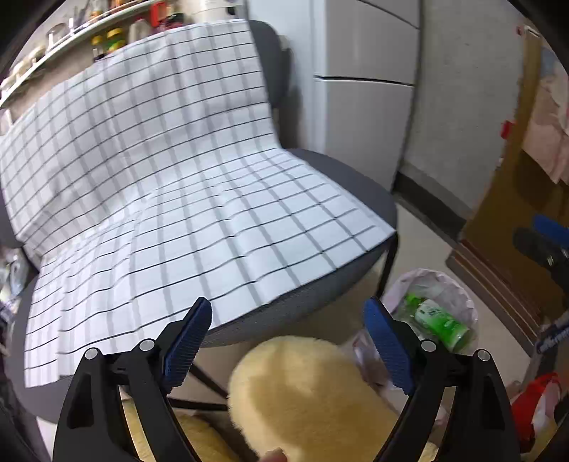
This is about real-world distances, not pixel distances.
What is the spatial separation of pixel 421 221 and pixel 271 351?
1.028m

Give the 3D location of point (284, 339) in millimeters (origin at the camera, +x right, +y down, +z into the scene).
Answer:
(-2, 114, 237)

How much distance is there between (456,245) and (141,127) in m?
1.243

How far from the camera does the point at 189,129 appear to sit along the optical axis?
1.238 feet

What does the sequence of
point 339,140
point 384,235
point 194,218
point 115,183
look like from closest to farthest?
point 384,235
point 194,218
point 115,183
point 339,140

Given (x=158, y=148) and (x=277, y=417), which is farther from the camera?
(x=158, y=148)

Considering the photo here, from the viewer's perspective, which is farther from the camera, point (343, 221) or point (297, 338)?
point (343, 221)

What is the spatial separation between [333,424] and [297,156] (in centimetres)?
45.4

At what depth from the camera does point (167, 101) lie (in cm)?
32.0

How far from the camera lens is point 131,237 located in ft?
0.953

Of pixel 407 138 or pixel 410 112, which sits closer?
pixel 410 112

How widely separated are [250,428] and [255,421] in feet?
0.052

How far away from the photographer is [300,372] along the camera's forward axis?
0.191 metres

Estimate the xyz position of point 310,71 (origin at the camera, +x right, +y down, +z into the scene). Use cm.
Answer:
(6.3, -45.4, 45.2)

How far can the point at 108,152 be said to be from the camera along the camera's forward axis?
0.298 meters

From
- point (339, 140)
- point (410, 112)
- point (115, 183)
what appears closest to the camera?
point (115, 183)

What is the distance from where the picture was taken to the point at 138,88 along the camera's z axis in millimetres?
268

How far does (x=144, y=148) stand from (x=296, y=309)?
41.6 cm

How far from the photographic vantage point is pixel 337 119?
1.749 feet

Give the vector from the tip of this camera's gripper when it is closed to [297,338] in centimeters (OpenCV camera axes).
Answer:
(1.3, 8.1, 11.7)

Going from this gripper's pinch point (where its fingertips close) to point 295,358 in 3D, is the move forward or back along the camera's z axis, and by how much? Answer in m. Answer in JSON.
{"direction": "forward", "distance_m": 0.074}

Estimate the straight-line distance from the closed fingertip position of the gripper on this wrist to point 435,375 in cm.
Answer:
9.5

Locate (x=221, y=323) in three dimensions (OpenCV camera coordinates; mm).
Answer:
(-66, 82, 203)

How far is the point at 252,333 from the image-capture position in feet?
0.691

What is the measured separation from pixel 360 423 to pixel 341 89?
26.21 inches

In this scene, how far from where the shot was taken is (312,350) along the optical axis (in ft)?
0.722

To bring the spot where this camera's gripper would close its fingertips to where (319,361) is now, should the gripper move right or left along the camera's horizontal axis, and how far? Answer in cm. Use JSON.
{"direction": "right", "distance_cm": 3.5}
